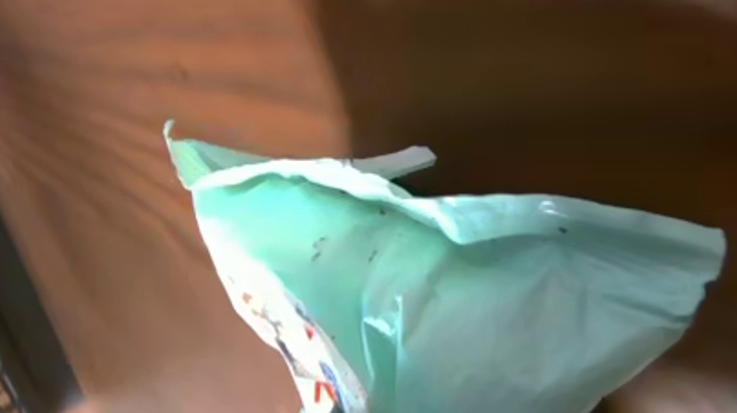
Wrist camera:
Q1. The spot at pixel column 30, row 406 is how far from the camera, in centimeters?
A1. 52.8 centimeters

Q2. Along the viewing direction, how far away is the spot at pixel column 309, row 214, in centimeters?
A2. 9.9 centimeters

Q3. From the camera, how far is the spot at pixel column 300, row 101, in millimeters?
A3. 123 millimeters

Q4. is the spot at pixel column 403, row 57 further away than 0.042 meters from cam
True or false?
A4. true

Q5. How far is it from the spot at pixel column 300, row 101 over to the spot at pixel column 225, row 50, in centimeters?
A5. 2.8 centimeters

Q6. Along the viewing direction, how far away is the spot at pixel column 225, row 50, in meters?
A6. 0.137 meters

